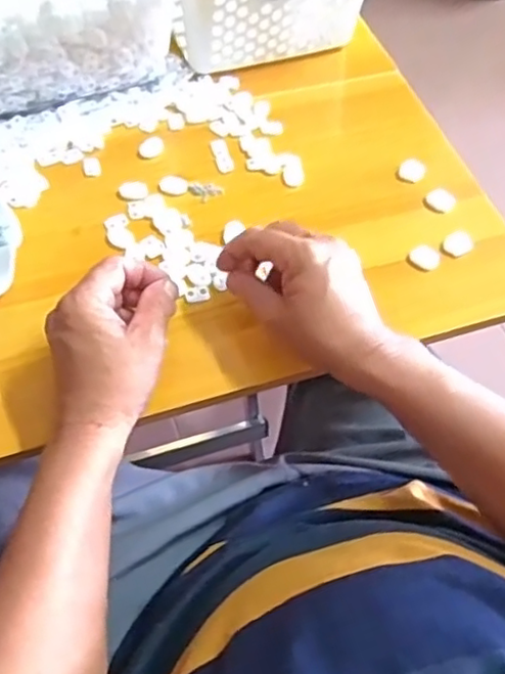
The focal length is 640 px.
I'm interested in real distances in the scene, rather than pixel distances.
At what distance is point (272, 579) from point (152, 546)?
0.131m

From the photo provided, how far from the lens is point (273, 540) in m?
0.428

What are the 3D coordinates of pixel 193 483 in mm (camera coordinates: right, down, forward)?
(-46, 115, 494)

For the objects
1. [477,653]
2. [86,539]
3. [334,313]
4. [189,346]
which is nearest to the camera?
[477,653]

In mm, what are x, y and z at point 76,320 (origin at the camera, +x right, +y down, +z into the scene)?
(-109, -9, 397)

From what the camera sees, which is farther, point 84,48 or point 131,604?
point 84,48

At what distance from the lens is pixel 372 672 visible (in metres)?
0.278

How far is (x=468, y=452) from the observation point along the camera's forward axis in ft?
1.325

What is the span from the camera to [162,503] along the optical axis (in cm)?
47.9

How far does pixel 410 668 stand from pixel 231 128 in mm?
483

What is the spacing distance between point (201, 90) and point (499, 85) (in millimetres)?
1490

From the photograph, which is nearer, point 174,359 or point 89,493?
point 89,493

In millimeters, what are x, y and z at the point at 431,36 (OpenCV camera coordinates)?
(496, -826, 1865)

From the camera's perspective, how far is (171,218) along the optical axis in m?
0.543

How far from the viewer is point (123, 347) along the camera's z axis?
1.302ft

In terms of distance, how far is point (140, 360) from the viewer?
40.2 centimetres

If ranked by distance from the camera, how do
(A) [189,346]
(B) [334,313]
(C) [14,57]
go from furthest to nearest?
(C) [14,57], (A) [189,346], (B) [334,313]

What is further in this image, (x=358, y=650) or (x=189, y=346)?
(x=189, y=346)

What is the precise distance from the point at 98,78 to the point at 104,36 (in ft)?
0.132

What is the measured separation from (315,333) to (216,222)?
0.164 metres

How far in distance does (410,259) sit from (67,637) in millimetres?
388

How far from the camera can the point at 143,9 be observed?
54.9cm

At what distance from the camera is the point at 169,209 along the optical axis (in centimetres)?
54.8
